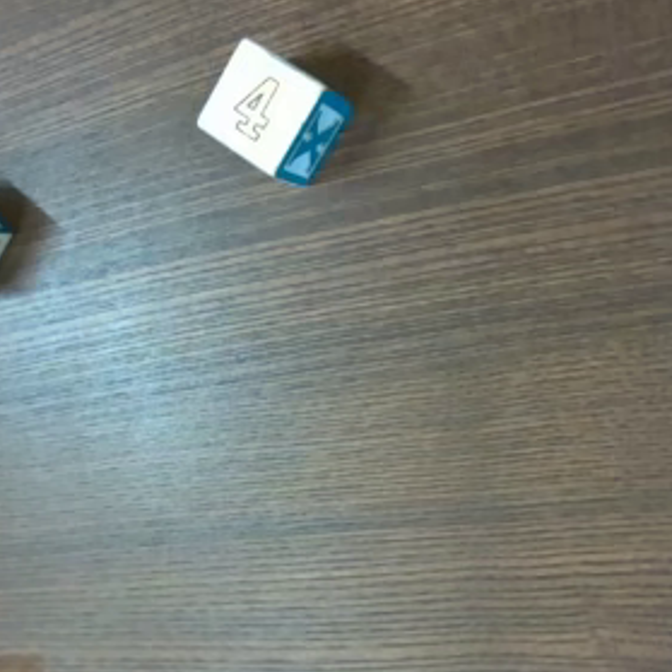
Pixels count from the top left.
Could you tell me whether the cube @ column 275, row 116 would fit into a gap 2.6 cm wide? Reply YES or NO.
NO
